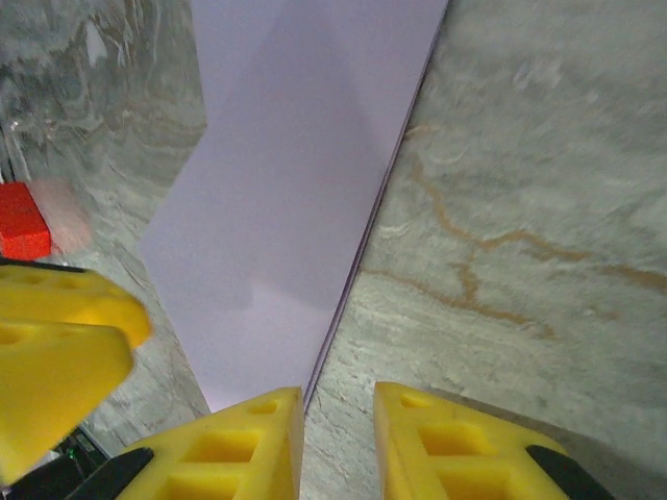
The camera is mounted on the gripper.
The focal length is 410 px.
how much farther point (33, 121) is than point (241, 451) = 0.202 m
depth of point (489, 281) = 0.082 m
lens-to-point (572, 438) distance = 0.079 m
